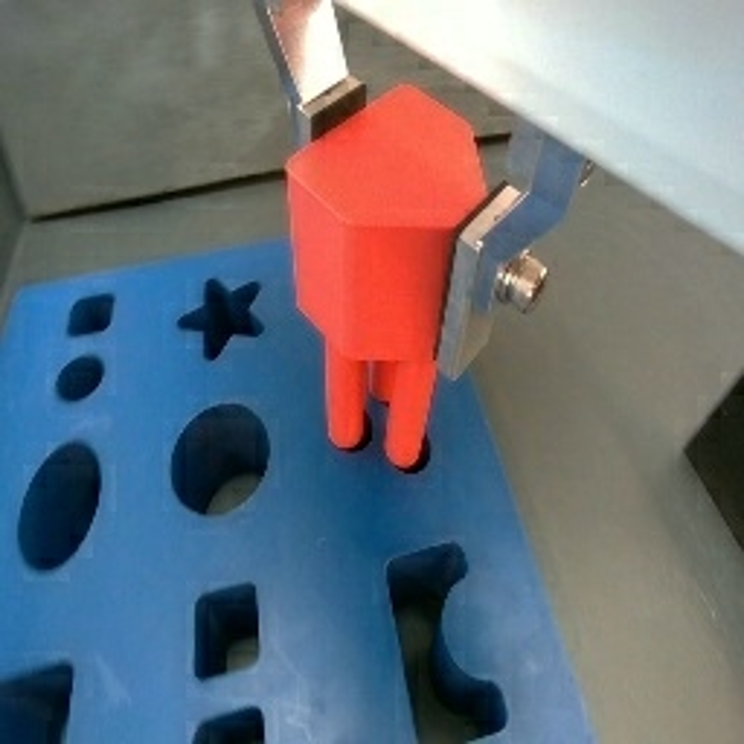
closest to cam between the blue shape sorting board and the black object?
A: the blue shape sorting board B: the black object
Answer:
A
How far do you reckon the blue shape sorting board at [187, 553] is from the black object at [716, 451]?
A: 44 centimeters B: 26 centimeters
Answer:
B
